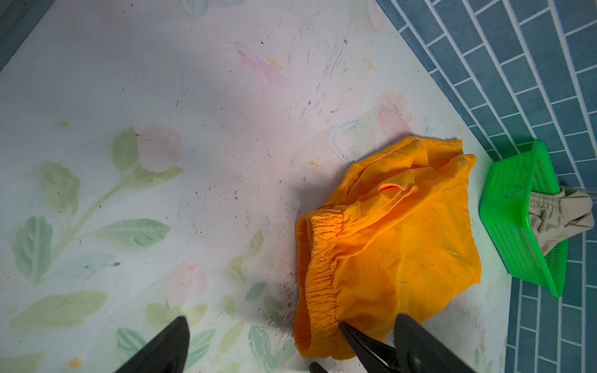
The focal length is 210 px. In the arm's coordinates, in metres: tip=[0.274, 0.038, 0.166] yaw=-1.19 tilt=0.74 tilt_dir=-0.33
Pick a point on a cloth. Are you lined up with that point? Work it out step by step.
Cloth: pixel (388, 255)
Where the gripper would land if it went straight down: (215, 261)
Offset right in the picture: about 0.233 m
Offset up in the picture: about -0.008 m (as if seen from straight overhead; perspective puts the point's pixel above the landing spot)
Picture right, in the arm's axes = (cos(yaw), sin(yaw)) = (cos(-1.19), sin(-1.19)) = (0.372, -0.928)
Picture up, in the arm's axes = (-sin(yaw), cos(yaw)) = (0.928, 0.372)
Move = offset right * picture right + offset up * picture up = 0.233 * (0.372, -0.928) + (-0.008) * (0.928, 0.372) = (0.079, -0.219) m
Goal = tip + move = (0.274, 0.038) + (0.079, -0.219) = (0.353, -0.181) m
Distance to move = sqrt(0.079^2 + (-0.219)^2) = 0.233 m
Lined up (within 0.02 m)? 0.233 >= 0.02, so no
